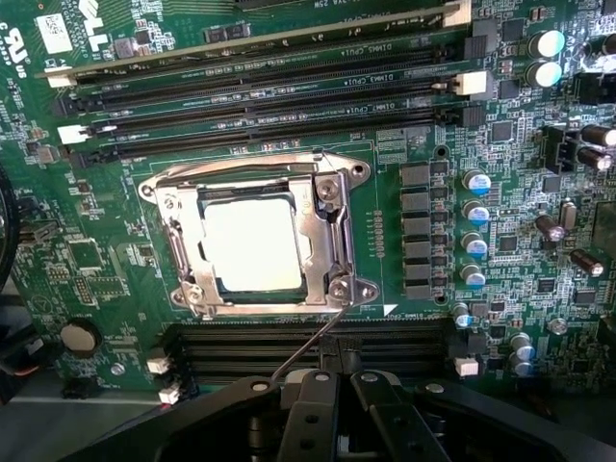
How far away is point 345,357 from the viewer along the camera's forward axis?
129mm

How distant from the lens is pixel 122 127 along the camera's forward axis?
15.7 centimetres

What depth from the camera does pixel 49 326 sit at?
21.4cm

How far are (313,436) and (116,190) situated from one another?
14.4cm

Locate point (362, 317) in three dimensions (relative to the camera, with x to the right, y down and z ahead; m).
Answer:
(0.026, 0.039, 0.180)

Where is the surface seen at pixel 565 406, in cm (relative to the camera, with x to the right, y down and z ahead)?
(12.1, 8.1, 17.6)

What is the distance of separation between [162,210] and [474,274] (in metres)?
0.137

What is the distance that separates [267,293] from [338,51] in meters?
0.108

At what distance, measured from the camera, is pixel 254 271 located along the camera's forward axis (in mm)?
169

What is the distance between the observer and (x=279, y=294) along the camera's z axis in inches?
7.08

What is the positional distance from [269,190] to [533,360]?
0.477ft

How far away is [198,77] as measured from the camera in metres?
0.145

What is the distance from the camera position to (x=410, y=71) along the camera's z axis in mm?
134

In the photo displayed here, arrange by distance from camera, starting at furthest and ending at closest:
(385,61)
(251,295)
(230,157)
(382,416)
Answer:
(251,295)
(230,157)
(385,61)
(382,416)

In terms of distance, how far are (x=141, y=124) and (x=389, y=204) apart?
0.107 metres

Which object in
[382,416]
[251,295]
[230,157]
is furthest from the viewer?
[251,295]

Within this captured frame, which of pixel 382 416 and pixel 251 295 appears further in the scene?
pixel 251 295

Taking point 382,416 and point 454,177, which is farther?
point 454,177

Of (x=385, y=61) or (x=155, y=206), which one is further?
(x=155, y=206)

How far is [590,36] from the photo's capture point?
0.124 meters

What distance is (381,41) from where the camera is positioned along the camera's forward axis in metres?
0.132

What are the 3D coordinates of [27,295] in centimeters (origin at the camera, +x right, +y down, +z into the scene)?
(-15.5, 3.3, 20.7)

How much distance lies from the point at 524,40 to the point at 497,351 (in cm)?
13.1
